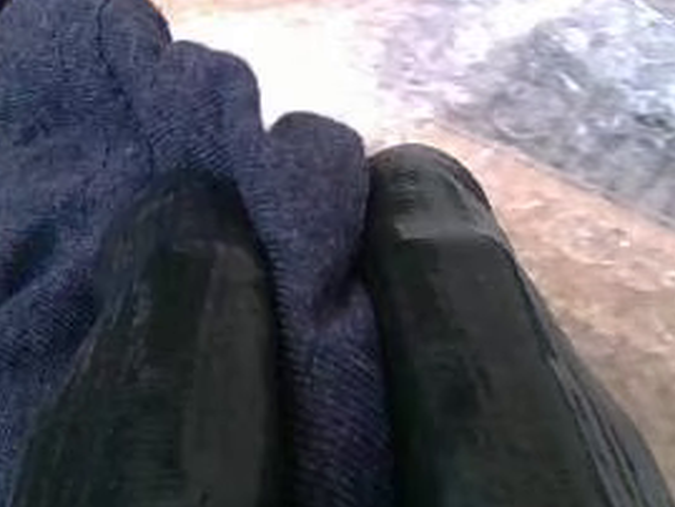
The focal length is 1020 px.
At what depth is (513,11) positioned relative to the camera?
249 mm

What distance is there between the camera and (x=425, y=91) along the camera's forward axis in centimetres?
23.0

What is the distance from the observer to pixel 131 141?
10.0cm

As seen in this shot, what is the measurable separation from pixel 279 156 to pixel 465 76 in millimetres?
159

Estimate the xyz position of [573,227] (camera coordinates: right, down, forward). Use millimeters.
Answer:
(46, -6, 211)

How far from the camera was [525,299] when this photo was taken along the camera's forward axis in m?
0.070

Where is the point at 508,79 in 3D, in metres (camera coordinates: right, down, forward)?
(0.038, -0.040, 0.234)

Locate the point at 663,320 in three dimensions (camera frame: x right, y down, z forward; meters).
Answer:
(0.060, 0.012, 0.203)

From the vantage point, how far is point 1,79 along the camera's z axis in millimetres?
115

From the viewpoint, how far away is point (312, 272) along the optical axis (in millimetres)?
74

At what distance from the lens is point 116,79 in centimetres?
10.4

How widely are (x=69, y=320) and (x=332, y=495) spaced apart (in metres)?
0.034

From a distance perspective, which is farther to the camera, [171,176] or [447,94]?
[447,94]

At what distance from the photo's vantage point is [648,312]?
0.203m

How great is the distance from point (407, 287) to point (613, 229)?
149 mm

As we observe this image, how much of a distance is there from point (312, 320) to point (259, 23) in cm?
18.4

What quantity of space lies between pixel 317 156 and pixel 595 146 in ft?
0.490

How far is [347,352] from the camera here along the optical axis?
7.0cm

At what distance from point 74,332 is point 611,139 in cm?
16.0

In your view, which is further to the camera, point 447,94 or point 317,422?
point 447,94
